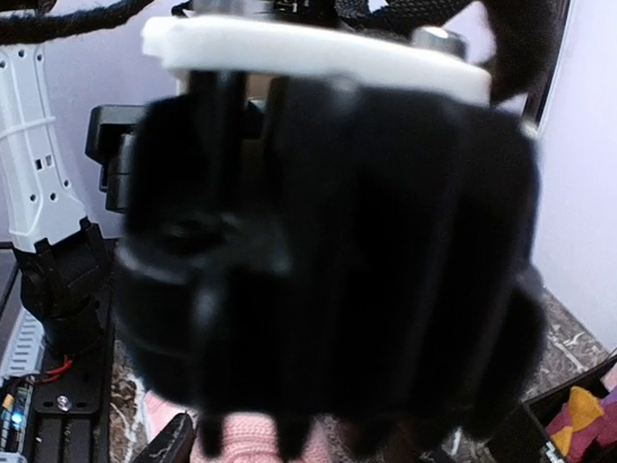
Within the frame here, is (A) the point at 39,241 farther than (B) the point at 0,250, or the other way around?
(B) the point at 0,250

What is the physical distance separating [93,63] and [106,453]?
1.480 ft

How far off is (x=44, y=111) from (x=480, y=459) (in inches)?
20.48

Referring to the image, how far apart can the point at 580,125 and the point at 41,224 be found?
800mm

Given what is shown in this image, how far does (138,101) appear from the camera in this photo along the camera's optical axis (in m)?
0.468

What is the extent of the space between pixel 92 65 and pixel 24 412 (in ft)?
1.370

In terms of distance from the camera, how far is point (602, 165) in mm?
534

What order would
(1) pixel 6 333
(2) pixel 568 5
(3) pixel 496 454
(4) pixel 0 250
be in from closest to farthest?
1. (3) pixel 496 454
2. (1) pixel 6 333
3. (4) pixel 0 250
4. (2) pixel 568 5

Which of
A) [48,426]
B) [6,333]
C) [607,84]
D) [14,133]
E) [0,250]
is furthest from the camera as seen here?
[607,84]

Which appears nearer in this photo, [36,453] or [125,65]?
[36,453]

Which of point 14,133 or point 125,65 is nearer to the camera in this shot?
point 14,133

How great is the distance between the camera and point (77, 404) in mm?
299

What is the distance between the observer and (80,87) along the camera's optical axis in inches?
16.81

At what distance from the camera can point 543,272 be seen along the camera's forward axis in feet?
2.187

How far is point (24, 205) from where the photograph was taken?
0.253m

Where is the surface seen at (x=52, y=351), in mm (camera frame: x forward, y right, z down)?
(335, -270, 127)

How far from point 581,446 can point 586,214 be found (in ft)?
1.450

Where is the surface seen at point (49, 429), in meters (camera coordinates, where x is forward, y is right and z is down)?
(0.271, -0.240, 0.184)

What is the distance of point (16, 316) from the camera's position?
0.372 meters

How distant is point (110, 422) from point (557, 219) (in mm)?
767

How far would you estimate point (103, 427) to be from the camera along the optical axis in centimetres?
29.3

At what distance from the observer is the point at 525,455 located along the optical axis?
28.4 cm

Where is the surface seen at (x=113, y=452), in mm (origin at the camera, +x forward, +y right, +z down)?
(274, -170, 195)
